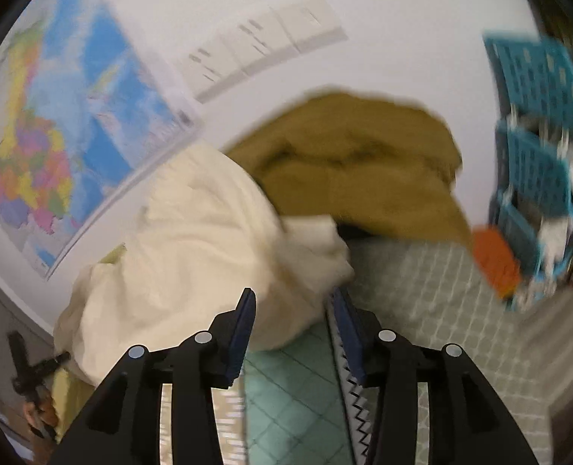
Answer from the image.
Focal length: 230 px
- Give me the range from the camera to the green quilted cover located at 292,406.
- The photo places the green quilted cover located at 292,406 at a depth of 0.116 m.
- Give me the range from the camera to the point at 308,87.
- The photo places the point at 308,87 at a depth of 0.280 m.
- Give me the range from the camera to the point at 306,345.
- The photo places the point at 306,345 at a depth of 0.143 m.
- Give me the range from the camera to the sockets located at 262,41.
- The photo places the sockets located at 262,41 at a depth of 0.219 m.
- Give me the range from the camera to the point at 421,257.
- The photo places the point at 421,257 at a depth of 0.150 m.
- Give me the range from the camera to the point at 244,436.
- The photo places the point at 244,436 at a depth of 0.113 m.
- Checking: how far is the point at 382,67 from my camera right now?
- The range from the camera to the point at 382,67 is 0.241 m.
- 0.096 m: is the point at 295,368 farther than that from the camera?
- Yes.
